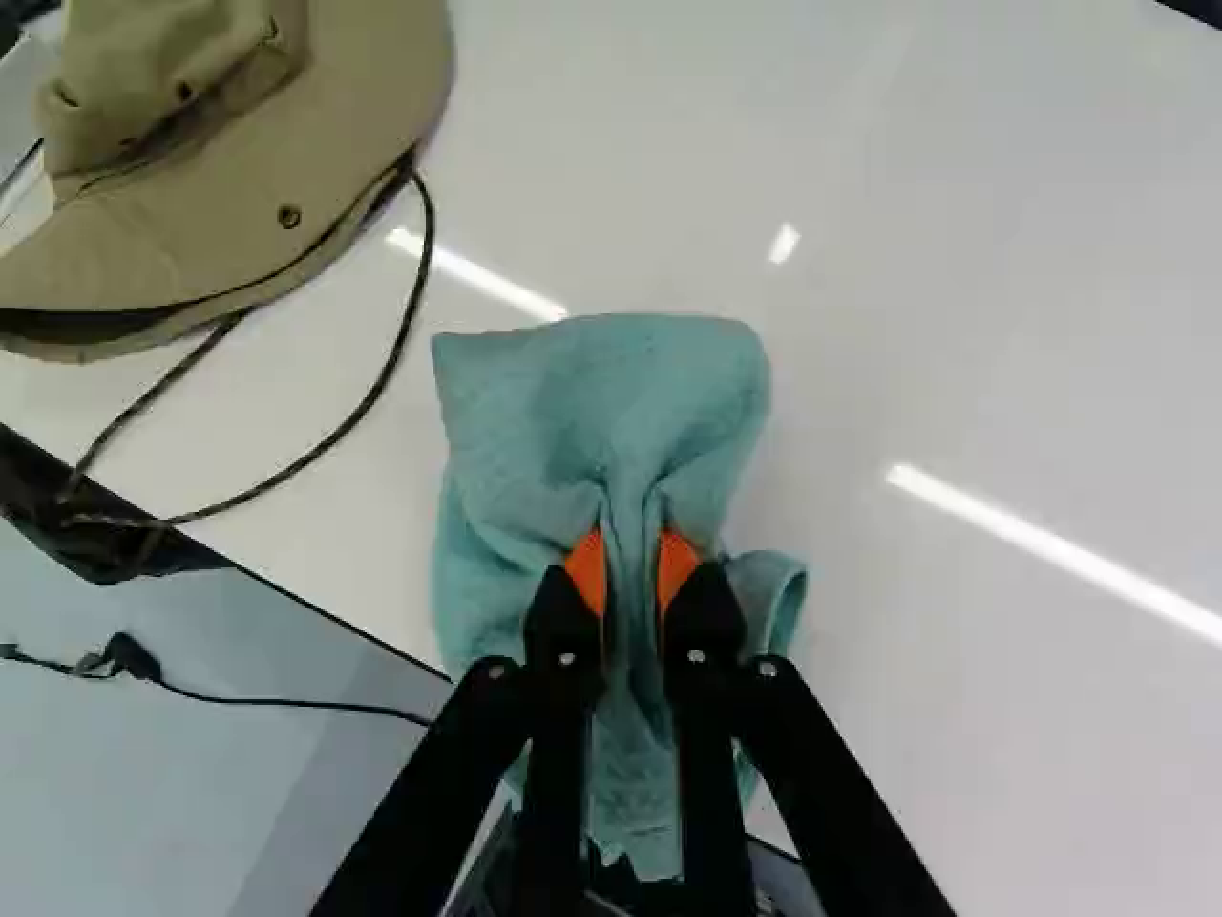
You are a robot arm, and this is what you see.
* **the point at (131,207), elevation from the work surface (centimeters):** 3.0
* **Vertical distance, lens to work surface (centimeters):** 21.5
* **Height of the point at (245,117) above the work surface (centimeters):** 2.5
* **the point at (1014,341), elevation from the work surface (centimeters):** 0.0
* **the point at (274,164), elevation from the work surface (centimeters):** 1.9
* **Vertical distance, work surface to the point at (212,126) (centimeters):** 2.9
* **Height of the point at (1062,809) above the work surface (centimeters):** 0.0
